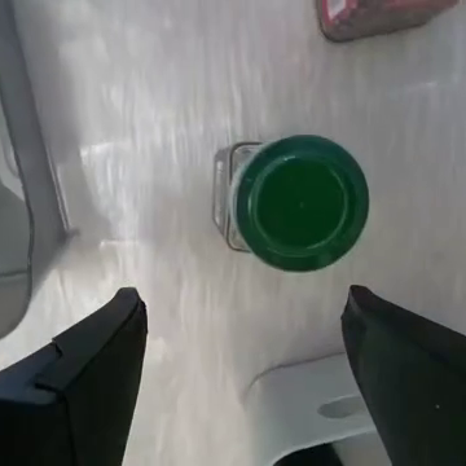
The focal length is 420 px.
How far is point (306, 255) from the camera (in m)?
0.128
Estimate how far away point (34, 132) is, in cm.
22.3
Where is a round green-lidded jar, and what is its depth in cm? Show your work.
Position in the image: (299, 201)
Endpoints: (235, 225), (366, 182)
Apparent size = sqrt((366 - 235)^2 + (225 - 182)^2) = 138 px
True size: about 4.2 cm
Distance from the camera = focal length * true size / apparent size = 420 * 4.2 / 138 = 12.8 cm
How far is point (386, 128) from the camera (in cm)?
23.4
